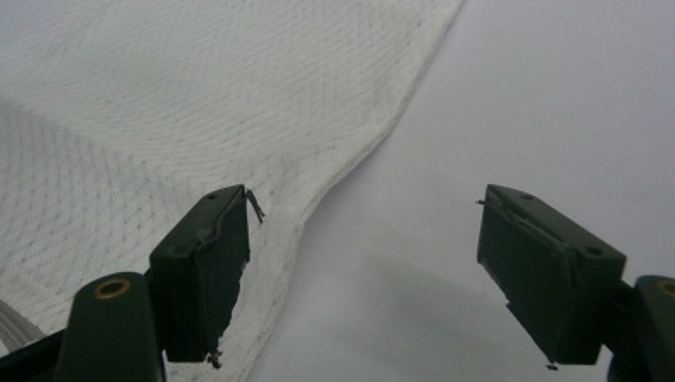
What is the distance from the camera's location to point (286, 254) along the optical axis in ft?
0.467

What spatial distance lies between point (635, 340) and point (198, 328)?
7.6cm

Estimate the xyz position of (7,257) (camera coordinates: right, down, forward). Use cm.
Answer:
(-13.8, 2.8, 15.1)

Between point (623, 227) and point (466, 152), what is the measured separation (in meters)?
0.069

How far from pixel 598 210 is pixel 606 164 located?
0.96 inches

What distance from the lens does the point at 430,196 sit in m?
0.160

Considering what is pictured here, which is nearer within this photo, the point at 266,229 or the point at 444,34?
the point at 266,229

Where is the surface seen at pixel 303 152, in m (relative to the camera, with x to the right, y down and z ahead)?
(-0.016, -0.018, 0.169)

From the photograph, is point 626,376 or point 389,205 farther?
point 389,205

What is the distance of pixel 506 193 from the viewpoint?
0.091 meters

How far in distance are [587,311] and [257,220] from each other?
0.379 feet

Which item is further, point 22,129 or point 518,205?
point 22,129

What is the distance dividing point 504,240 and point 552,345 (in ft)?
0.078

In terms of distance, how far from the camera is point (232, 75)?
7.76 inches

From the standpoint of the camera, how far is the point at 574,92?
0.184 m

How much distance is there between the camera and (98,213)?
0.521ft

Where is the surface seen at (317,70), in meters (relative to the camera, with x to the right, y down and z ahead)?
(-0.011, -0.065, 0.198)

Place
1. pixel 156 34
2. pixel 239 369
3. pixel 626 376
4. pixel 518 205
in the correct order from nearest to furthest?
pixel 626 376
pixel 518 205
pixel 239 369
pixel 156 34

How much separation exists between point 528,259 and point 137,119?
18.3cm

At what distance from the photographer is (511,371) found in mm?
129

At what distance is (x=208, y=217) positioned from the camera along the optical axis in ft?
0.263

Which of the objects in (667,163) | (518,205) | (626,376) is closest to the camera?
(626,376)

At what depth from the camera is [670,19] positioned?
20.4 cm
